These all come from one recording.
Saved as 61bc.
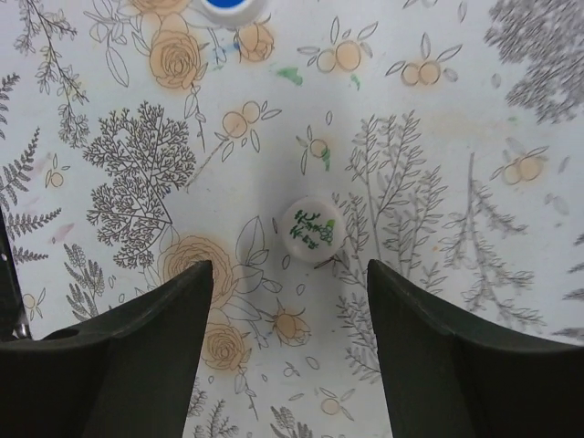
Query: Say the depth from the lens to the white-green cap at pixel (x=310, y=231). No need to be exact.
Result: 17 centimetres.
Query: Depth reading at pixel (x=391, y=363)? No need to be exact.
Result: 11 centimetres.
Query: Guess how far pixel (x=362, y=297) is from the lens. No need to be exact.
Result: 18 centimetres.
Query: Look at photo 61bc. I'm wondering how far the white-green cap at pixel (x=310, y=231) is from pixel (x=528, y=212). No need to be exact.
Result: 10 centimetres.
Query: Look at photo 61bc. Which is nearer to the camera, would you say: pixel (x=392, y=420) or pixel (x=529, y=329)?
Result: Pixel (x=392, y=420).
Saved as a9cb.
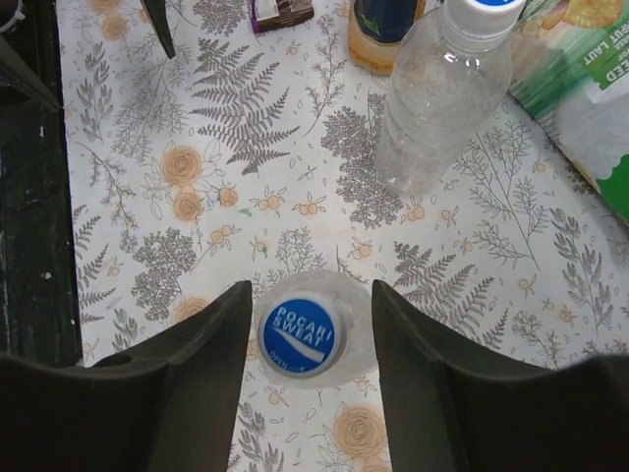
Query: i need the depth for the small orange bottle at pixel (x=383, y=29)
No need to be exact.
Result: 31 centimetres.
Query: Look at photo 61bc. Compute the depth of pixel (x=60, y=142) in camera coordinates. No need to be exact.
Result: 19 centimetres.
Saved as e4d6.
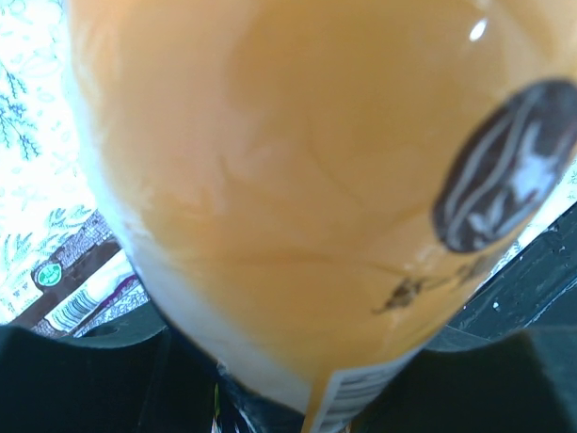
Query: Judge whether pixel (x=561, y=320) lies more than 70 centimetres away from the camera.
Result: No.
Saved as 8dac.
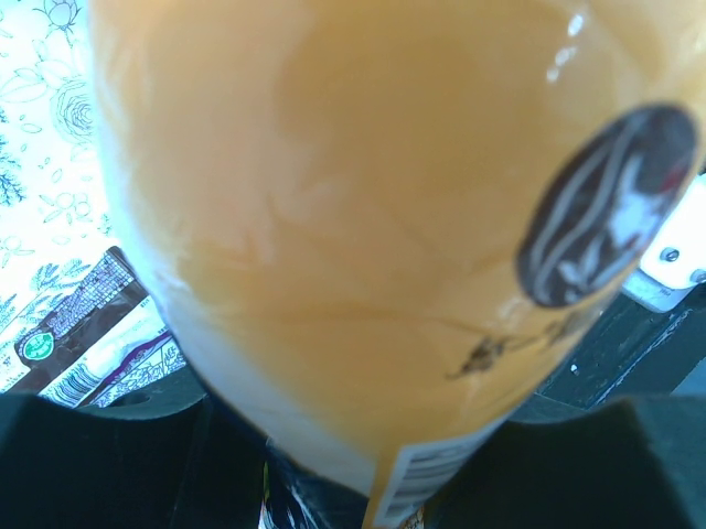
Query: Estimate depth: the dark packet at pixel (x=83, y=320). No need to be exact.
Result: 24 centimetres.
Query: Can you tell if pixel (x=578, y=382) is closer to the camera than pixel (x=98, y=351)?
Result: No.
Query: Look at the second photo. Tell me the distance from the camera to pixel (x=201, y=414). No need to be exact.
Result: 8 centimetres.
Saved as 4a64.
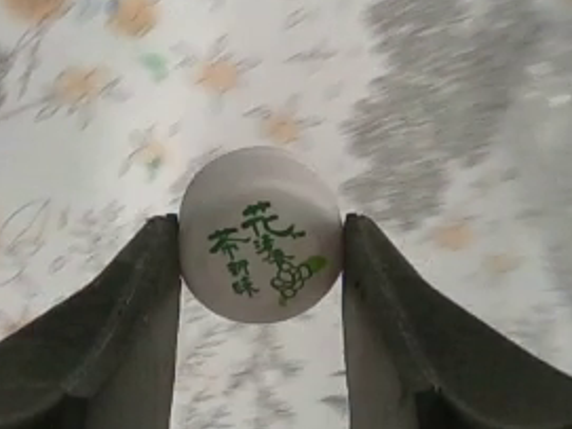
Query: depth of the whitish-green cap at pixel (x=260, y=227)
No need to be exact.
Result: 14 centimetres.
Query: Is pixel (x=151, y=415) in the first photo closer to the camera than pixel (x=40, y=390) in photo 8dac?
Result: Yes.
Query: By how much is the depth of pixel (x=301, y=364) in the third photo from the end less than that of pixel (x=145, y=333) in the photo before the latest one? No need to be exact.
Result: 20 centimetres.
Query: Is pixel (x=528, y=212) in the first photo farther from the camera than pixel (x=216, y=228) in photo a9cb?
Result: No.
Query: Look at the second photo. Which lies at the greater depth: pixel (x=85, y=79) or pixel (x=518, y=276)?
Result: Pixel (x=85, y=79).
